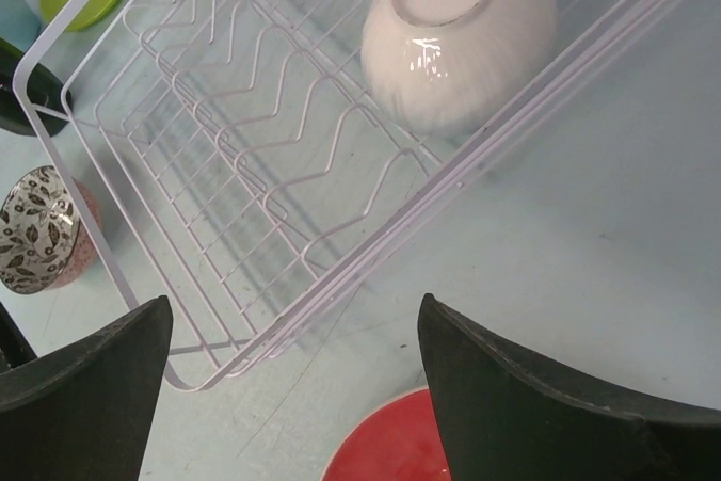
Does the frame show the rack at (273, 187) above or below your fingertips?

Above.

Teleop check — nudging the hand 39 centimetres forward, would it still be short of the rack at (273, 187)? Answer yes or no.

No.

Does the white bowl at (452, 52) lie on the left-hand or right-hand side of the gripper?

right

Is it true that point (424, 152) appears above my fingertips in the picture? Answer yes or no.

Yes.

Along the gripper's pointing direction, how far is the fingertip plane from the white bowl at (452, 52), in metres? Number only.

0.152

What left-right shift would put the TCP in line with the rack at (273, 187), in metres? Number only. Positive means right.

-0.018

